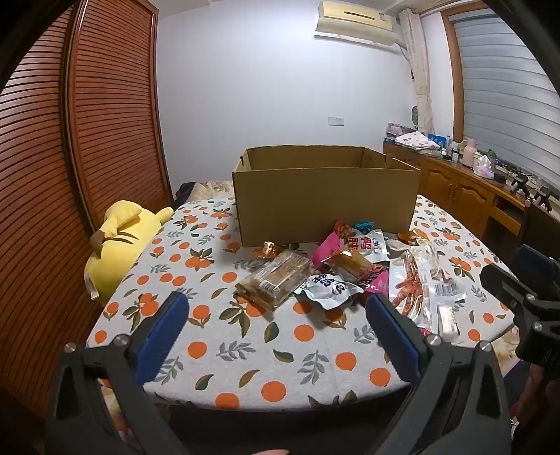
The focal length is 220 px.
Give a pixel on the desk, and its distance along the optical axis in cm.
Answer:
(245, 354), 18.2 cm

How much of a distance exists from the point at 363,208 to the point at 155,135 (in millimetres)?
1272

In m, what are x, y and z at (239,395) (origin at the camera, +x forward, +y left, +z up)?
(0.143, 0.033, -0.139)

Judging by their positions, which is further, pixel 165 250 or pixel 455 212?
pixel 455 212

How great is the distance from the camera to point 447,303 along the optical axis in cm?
19.3

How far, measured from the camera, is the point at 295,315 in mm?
223

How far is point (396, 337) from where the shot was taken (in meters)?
0.073

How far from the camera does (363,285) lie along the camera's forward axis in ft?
0.760

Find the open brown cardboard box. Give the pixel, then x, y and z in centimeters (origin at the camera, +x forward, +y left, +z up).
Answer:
(326, 203), at (30.9, -7.1, 4.2)

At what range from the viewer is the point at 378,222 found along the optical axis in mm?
337

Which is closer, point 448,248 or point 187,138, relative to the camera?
point 448,248

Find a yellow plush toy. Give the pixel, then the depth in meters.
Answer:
[119,242], 0.460 meters

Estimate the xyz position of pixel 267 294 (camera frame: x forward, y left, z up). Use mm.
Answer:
(228, 11, -68)

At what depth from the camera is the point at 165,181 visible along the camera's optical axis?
122.7 centimetres

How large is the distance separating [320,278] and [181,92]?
233.1 cm

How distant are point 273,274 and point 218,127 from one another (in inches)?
83.81

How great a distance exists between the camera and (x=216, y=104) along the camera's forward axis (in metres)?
1.831

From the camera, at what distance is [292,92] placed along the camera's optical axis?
1.830 m

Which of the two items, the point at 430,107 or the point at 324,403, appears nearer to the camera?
the point at 324,403

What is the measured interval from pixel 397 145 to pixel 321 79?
1.040 metres
